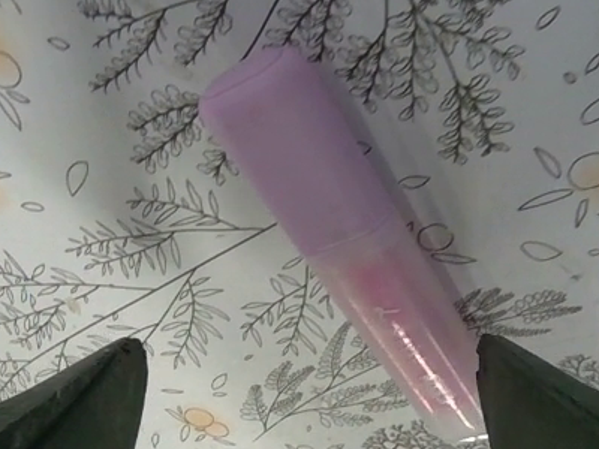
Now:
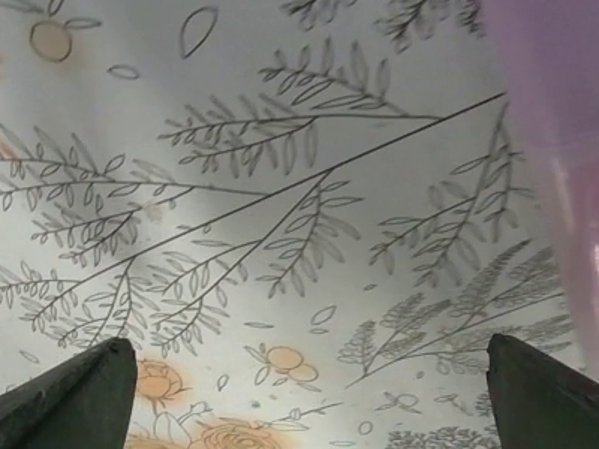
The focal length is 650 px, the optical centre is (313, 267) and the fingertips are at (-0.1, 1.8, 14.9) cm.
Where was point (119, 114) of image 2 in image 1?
[34, 236]
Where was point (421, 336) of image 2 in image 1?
[299, 395]
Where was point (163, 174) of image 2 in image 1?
[75, 277]
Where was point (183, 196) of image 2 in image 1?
[92, 293]
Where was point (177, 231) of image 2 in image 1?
[93, 319]
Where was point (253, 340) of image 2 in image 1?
[171, 403]
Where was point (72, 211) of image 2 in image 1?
[14, 307]
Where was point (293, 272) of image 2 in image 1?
[187, 347]
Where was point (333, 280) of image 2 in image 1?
[218, 353]
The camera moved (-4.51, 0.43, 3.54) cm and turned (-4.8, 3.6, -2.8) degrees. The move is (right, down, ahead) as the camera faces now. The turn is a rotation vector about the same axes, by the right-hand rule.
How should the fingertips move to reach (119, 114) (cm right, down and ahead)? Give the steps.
Same point in image 1: (34, 236)
Lens distortion: small
Without the rotation = (34, 236) rotated by (4.8, -3.6, 2.8) degrees = (-15, 164)
Shift in x = -15 − 119 = -134 px
Pixels from centre = -15 − 313 = -328 px
Depth = (focal length × move right − pixels from centre × move ahead) / shift = (650 × (-4.51) − (-328) × 3.54) / (-134) = (-2931.5 − (-1161.12)) / (-134) = -1770.38 / (-134) = 13.2 cm
Right of the camera = (x − centre x) × depth / focal length = (119 − 313) × 13.2 / 650 = -3.9 cm
Down from the camera = (y − centre y) × depth / focal length = (114 − 267) × 13.2 / 650 = -3.1 cm
From the fingertips = (right, down, depth) − fingertips = (-3.9, -3.1, 13.2) − (-0.1, 1.8, 14.9) = (-3.8, -4.9, -1.7) cm
Between the fingers? no
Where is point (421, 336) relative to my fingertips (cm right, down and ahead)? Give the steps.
Same point in image 1: (299, 395)
Lens distortion: small
Without the rotation = (299, 395) rotated by (4.8, -3.6, 2.8) degrees = (254, 338)
Shift in x = 254 − 421 = -167 px
Pixels from centre = 254 − 313 = -59 px
Depth = (focal length × move right − pixels from centre × move ahead) / shift = (650 × (-4.51) − (-59) × 3.54) / (-167) = (-2931.5 − (-208.86)) / (-167) = -2722.64 / (-167) = 16.3 cm
Right of the camera = (x − centre x) × depth / focal length = (421 − 313) × 16.3 / 650 = 2.7 cm
Down from the camera = (y − centre y) × depth / focal length = (336 − 267) × 16.3 / 650 = 1.7 cm
From the fingertips = (right, down, depth) − fingertips = (2.7, 1.7, 16.3) − (-0.1, 1.8, 14.9) = (2.8, -0.1, 1.4) cm
Between the fingers? maybe
